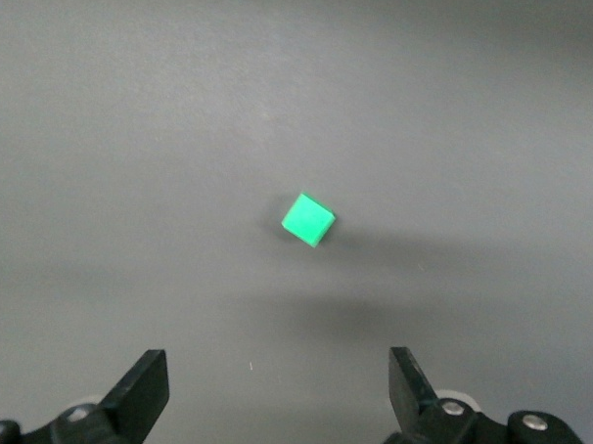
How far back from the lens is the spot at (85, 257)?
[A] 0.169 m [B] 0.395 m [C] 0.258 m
B
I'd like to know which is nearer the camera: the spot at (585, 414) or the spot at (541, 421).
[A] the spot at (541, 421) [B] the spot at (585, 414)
A
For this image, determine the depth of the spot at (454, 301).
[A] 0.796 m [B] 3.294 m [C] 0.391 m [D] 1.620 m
C
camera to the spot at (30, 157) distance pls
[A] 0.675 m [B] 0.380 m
B
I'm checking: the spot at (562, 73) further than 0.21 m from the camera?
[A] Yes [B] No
A
